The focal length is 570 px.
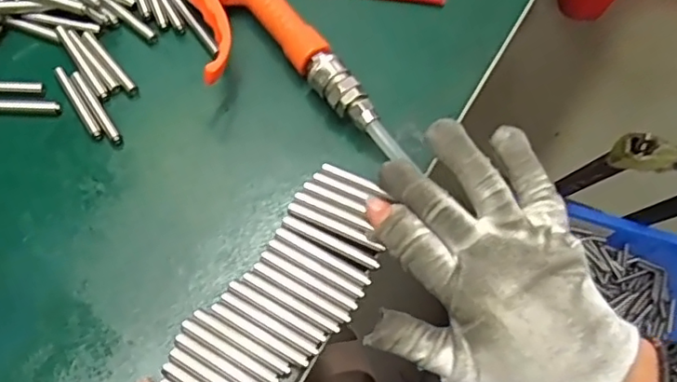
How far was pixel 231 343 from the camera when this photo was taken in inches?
11.24

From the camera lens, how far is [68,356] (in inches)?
10.95

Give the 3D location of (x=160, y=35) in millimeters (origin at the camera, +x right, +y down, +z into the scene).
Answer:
(-121, -104, 382)

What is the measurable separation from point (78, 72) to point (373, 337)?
24.6 centimetres

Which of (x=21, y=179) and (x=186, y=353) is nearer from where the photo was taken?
(x=186, y=353)

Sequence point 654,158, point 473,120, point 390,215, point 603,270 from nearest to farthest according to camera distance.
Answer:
1. point 390,215
2. point 654,158
3. point 603,270
4. point 473,120

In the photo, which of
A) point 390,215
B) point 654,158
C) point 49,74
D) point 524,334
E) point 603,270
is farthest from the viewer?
point 603,270

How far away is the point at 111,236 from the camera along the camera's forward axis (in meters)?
0.312

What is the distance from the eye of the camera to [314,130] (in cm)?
35.7

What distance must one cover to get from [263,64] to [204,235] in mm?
124

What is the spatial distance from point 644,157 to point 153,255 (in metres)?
0.595

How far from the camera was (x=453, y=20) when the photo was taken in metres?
0.426

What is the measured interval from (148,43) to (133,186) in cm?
10.6

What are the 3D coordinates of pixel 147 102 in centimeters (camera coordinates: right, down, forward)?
(-12.3, -5.7, 35.8)

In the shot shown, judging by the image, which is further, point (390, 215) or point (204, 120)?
point (204, 120)

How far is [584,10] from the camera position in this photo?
152.0cm

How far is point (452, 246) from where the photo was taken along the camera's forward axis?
301mm

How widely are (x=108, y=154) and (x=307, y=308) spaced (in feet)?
0.509

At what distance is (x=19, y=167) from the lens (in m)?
0.326

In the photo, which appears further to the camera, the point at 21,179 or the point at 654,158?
the point at 654,158

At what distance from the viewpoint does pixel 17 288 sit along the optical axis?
0.960 ft

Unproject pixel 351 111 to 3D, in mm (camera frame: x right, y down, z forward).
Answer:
(5, -45, 344)

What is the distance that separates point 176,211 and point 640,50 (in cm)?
146.1
